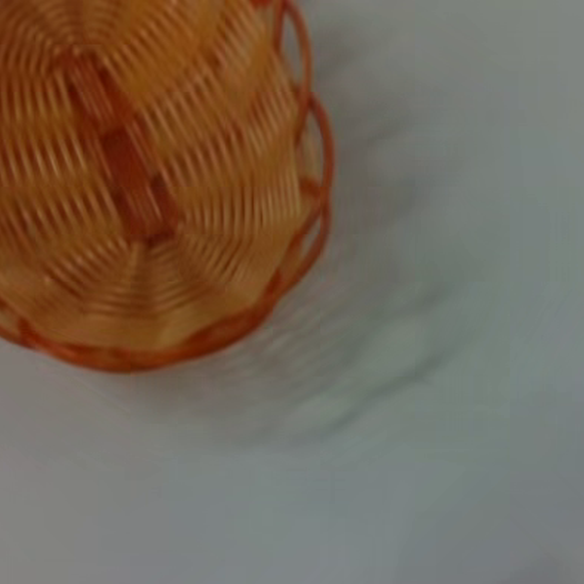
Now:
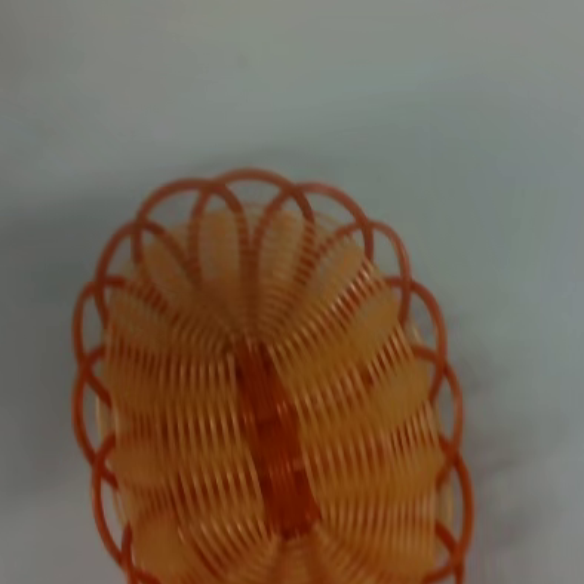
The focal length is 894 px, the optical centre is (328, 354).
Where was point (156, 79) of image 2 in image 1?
out of view
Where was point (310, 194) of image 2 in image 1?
out of view
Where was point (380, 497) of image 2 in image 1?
[246, 180]
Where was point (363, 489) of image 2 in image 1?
[227, 178]
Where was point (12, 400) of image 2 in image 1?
out of view
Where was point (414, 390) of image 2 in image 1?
[261, 53]
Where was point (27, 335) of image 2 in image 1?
out of view
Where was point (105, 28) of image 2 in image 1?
out of view
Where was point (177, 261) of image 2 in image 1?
out of view
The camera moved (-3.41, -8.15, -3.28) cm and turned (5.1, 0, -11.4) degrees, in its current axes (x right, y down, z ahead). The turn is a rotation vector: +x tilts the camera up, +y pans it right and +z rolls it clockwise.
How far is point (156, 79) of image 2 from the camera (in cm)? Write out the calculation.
In image 1: out of view, so can't triangulate
Estimated depth ≈ 40.4 cm
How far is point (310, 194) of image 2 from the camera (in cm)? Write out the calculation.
In image 1: out of view, so can't triangulate
Estimated depth ≈ 33.9 cm
